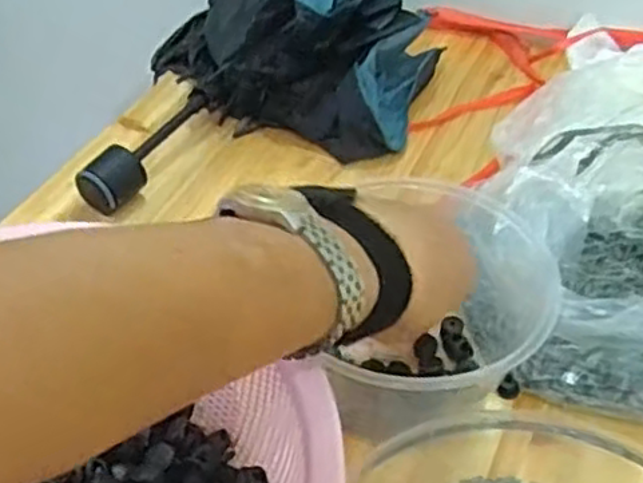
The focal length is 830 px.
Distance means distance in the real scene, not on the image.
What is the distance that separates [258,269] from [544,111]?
40.6 centimetres

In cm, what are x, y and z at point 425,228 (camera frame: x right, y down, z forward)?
(4.7, -0.6, 38.8)

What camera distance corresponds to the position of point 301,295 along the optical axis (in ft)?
0.946

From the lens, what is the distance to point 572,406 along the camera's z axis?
0.470m

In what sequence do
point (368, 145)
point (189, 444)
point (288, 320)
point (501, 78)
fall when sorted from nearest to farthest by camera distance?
point (288, 320)
point (189, 444)
point (368, 145)
point (501, 78)

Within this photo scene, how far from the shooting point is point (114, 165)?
23.17 inches

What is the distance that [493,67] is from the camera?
735 millimetres

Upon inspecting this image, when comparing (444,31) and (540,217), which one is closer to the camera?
(540,217)

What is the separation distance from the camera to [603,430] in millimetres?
462

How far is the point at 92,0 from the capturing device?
1.225 metres

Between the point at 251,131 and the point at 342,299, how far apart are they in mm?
379

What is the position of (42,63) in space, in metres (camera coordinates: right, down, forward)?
(-0.440, -0.280, 1.278)

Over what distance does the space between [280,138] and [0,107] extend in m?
0.827

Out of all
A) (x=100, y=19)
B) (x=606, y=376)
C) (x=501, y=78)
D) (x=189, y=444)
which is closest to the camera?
(x=189, y=444)

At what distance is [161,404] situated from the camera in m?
0.258

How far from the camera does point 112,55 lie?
50.72 inches

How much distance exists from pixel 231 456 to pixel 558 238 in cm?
22.1

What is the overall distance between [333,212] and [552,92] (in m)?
0.363

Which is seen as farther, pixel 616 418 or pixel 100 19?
pixel 100 19

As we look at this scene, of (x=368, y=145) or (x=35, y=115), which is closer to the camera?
(x=368, y=145)

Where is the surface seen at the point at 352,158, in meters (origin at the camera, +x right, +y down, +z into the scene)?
(0.022, -0.062, 0.629)

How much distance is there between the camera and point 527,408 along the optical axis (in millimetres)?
473

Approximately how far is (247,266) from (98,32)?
1093 mm
